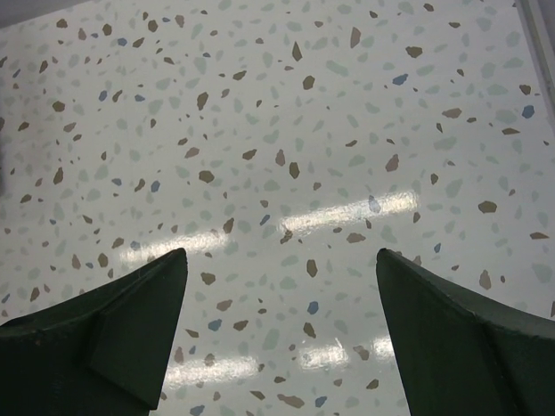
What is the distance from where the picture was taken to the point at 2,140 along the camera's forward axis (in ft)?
1.692

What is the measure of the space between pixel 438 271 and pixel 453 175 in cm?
10.9

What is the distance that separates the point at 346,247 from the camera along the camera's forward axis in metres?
0.404

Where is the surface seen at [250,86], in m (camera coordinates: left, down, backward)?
(0.034, -0.155, -0.454)

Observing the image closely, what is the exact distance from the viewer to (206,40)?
1.557 ft

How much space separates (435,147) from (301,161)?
0.156 metres

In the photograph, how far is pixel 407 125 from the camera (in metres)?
0.410

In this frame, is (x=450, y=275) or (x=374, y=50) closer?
(x=450, y=275)

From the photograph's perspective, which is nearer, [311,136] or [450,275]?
[450,275]

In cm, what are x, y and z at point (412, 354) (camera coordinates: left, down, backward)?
(-4.2, 4.6, -10.8)

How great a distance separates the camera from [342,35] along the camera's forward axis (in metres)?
0.440

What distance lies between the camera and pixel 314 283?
15.97 inches

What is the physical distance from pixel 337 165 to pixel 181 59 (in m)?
0.258

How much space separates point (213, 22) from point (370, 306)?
1.369ft

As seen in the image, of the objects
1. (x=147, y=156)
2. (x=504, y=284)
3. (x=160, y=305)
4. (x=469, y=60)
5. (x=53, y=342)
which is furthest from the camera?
(x=147, y=156)

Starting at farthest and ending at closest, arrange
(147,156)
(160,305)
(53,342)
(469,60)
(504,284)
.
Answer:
(147,156) → (469,60) → (504,284) → (160,305) → (53,342)

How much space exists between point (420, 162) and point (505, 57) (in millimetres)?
157

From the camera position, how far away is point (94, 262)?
1.516ft

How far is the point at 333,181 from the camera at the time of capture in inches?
16.44

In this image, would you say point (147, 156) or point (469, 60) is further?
point (147, 156)

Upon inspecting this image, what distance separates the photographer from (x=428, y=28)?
42.0 centimetres

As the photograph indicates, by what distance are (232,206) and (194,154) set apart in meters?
0.086

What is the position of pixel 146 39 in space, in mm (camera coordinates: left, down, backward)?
(182, -234, -492)
